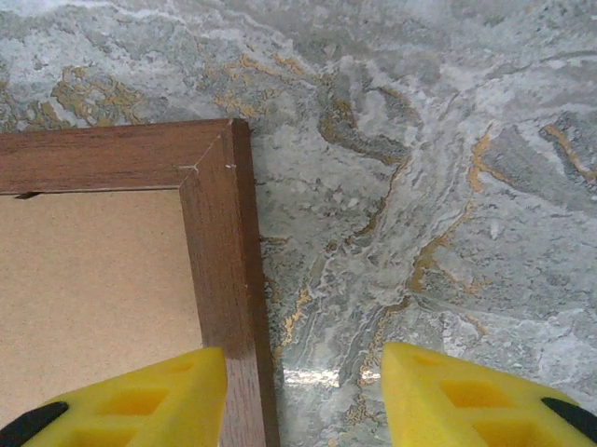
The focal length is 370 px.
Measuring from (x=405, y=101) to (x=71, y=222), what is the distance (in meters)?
0.096

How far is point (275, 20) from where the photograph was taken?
0.089 meters

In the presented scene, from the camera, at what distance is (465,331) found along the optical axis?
0.345ft

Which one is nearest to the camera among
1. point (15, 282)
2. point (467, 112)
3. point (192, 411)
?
point (192, 411)

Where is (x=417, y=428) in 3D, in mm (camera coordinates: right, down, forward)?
(22, 39, 68)

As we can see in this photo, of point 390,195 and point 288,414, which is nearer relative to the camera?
point 390,195

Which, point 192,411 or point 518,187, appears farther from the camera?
point 518,187

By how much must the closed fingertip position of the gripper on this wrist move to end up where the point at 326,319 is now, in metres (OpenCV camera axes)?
(0.007, -0.006, 0.016)

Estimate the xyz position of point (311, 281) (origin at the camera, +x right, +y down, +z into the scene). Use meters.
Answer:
(0.003, 0.017, 0.107)

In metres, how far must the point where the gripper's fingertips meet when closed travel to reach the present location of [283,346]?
0.022

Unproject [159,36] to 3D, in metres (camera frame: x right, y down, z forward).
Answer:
(-0.036, -0.048, 0.093)

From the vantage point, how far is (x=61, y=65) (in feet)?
0.323

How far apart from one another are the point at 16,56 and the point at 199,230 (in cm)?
7.2

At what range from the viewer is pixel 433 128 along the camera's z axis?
0.300ft

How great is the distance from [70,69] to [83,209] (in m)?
0.038

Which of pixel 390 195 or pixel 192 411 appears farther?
pixel 390 195

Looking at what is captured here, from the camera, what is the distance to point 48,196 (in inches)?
4.00

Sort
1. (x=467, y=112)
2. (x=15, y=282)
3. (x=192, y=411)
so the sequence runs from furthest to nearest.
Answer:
(x=15, y=282) → (x=467, y=112) → (x=192, y=411)

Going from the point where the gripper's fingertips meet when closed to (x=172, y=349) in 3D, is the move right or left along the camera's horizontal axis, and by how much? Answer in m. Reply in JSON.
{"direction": "left", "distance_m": 0.040}

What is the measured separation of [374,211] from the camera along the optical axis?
0.099m

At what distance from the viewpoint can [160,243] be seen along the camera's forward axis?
0.100 meters

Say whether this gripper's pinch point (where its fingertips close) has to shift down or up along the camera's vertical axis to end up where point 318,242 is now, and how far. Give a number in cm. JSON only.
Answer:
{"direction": "up", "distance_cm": 3.0}

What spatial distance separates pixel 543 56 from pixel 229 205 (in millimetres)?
82

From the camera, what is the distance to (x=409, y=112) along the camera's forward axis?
3.59 inches

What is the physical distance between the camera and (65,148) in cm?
8.9

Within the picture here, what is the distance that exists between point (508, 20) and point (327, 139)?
4.9 centimetres

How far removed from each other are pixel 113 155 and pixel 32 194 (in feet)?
0.091
